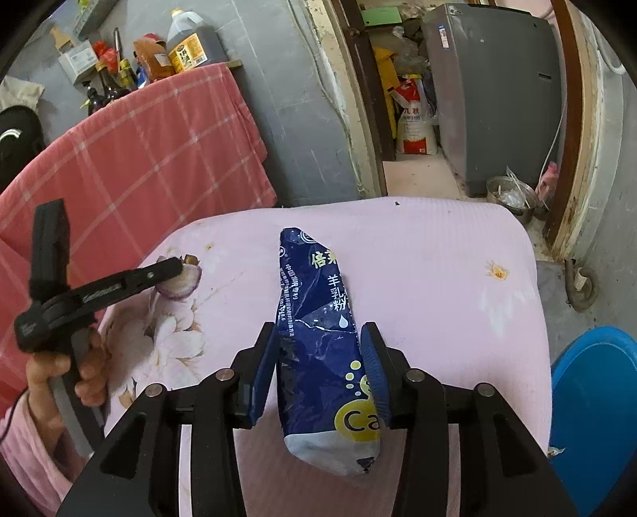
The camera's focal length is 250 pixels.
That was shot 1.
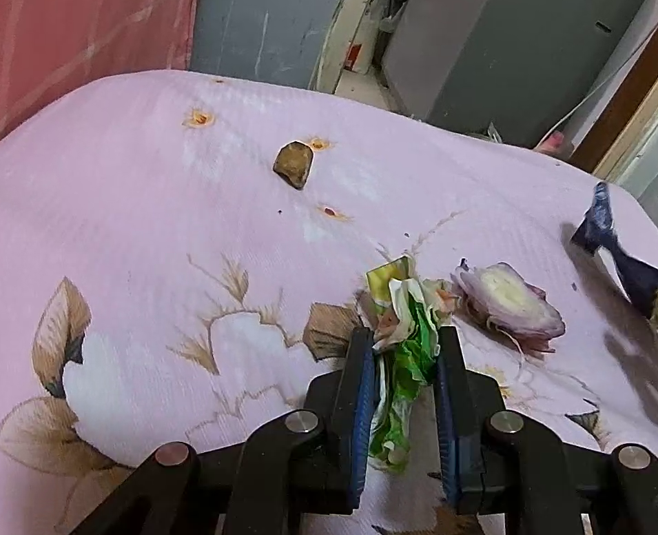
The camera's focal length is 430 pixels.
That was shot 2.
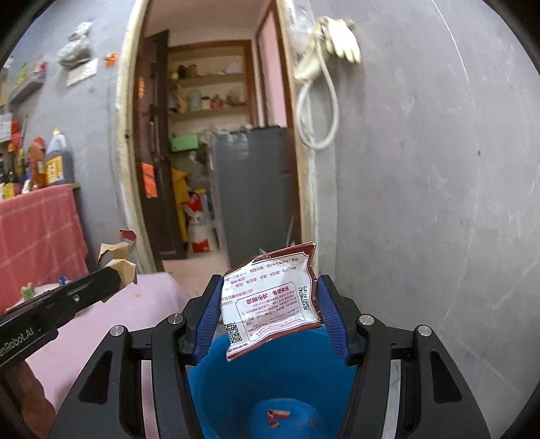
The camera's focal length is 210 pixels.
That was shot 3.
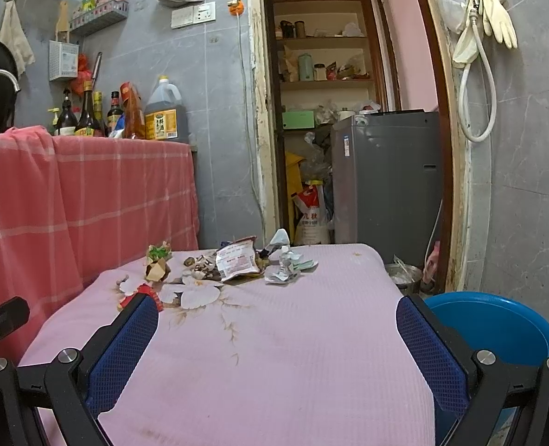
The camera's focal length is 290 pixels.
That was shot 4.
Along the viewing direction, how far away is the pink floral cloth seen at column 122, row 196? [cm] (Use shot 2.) 14.6 cm
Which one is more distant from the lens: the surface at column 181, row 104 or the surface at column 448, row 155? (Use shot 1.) the surface at column 448, row 155
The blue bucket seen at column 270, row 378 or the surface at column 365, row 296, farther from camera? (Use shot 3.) the surface at column 365, row 296
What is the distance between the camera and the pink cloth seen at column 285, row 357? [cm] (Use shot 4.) 22.3 cm
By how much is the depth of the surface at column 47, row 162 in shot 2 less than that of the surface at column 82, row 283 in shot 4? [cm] 25.5 cm
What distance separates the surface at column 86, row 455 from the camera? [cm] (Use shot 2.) 8.7 cm
